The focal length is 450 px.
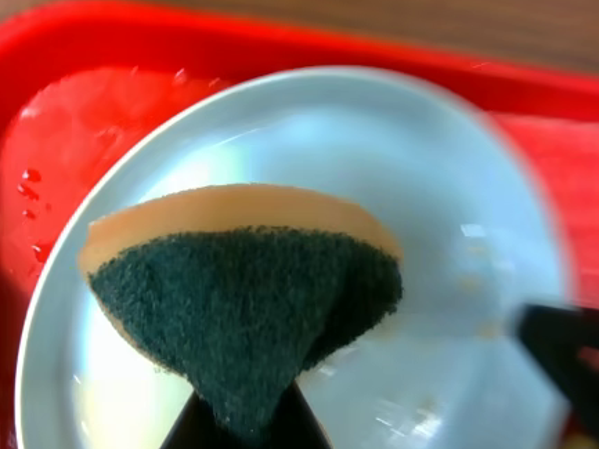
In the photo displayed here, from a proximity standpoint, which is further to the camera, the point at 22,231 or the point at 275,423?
the point at 22,231

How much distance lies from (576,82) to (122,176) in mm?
176

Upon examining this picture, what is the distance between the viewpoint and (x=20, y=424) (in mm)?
119

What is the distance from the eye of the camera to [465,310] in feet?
0.63

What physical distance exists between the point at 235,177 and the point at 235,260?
0.08 m

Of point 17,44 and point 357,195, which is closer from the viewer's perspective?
point 17,44

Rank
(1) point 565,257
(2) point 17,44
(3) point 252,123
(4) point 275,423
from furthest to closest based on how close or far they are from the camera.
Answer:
(1) point 565,257
(3) point 252,123
(2) point 17,44
(4) point 275,423

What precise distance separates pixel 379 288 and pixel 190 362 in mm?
34

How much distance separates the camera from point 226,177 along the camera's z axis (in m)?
0.15

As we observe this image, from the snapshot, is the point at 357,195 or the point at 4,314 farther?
the point at 357,195

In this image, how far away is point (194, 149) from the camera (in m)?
0.14

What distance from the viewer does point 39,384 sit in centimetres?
12.2

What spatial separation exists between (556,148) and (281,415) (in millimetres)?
185

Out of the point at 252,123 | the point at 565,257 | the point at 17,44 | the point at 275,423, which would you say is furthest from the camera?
the point at 565,257

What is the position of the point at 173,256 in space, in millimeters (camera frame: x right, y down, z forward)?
(-20, 5, 68)

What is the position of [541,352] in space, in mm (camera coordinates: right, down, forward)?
(85, 45, 167)

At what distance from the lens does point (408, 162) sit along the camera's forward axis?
0.17m

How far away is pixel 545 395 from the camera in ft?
0.66

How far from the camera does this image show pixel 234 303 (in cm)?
6.9

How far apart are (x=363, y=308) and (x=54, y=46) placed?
108 mm

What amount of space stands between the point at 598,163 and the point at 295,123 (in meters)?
0.15

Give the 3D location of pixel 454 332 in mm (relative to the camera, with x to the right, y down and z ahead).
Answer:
(63, 45, 192)

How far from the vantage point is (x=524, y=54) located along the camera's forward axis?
19.8 cm
